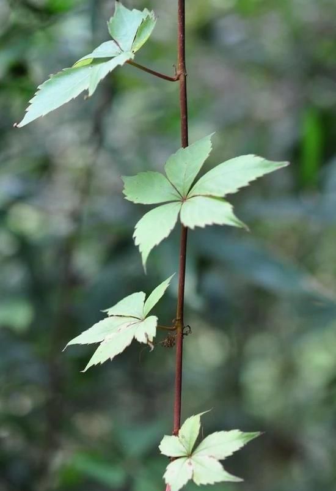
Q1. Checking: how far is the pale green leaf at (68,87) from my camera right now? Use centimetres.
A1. Approximately 53.0 cm.

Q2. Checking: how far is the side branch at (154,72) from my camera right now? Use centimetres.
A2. Approximately 51.0 cm.

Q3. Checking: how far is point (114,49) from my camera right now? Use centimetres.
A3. Approximately 53.1 cm.

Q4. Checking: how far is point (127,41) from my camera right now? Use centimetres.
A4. Approximately 53.6 cm.

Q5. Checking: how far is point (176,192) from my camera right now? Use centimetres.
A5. Approximately 51.5 cm.

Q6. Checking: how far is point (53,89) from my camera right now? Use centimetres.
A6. Approximately 53.6 cm.

